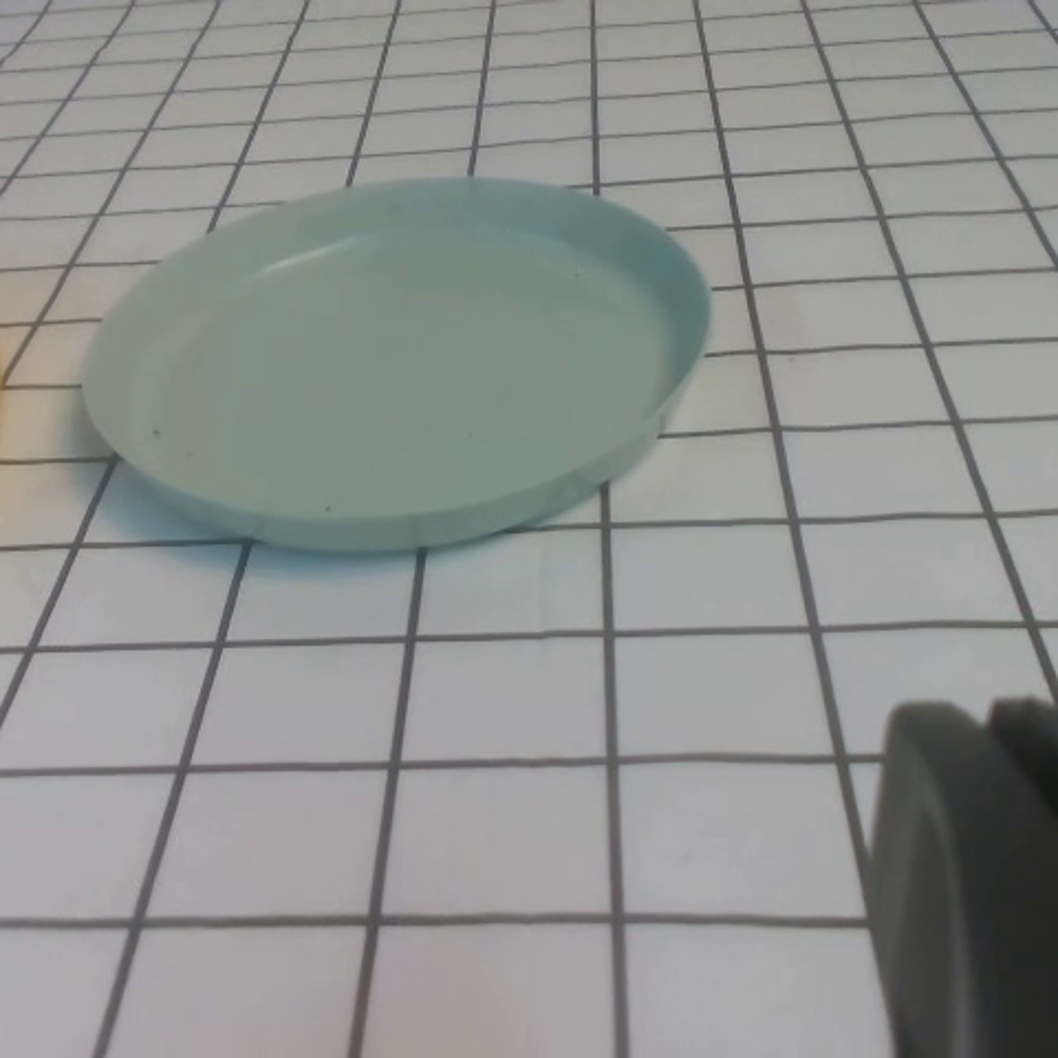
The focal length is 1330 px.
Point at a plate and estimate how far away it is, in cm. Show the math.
Position in the image: (415, 362)
Edge pixels: (84, 397), (703, 335)
Apparent span = sqrt((703 - 84)^2 + (397 - 335)^2) = 622 px
True span ≈ 18.4 cm
Depth = focal length * true span / apparent span = 1330 * 18.4 / 622 = 39.3 cm
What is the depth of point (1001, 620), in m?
0.32
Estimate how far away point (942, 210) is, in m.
0.47
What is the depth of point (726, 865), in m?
0.27
